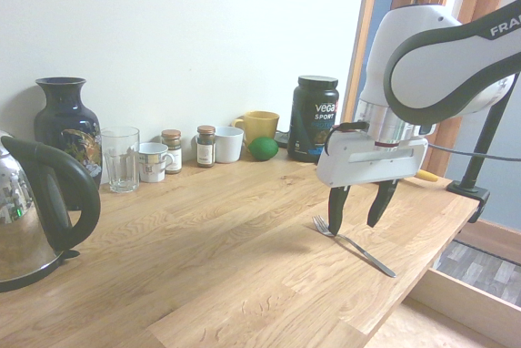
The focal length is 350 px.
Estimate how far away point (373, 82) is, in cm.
51.0
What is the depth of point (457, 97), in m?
0.362
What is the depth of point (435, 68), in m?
0.364
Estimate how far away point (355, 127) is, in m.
0.525
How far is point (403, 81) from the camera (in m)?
0.388
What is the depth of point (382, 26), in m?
0.489
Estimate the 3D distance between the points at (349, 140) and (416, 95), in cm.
14.0
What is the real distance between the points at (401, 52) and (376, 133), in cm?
14.7
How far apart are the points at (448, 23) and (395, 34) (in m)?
0.061
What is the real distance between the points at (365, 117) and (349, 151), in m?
0.057
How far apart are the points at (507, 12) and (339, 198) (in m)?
0.313
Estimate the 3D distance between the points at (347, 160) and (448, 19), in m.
0.214
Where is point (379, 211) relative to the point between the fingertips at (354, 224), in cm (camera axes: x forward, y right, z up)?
-0.4, 4.3, 2.3
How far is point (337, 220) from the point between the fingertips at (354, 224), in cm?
5.6
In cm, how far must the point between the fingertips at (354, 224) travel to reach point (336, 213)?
6.3
